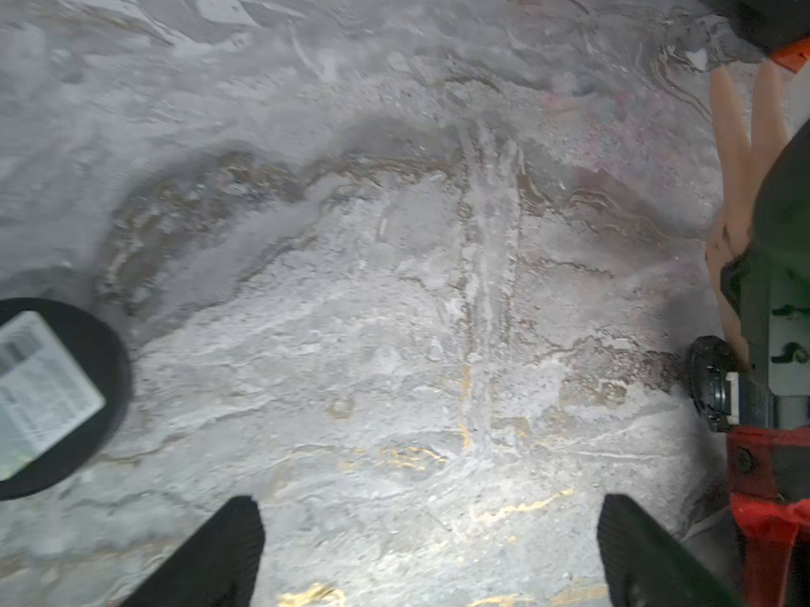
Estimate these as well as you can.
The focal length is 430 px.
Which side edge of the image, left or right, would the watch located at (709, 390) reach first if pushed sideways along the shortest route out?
right
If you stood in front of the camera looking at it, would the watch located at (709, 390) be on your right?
no
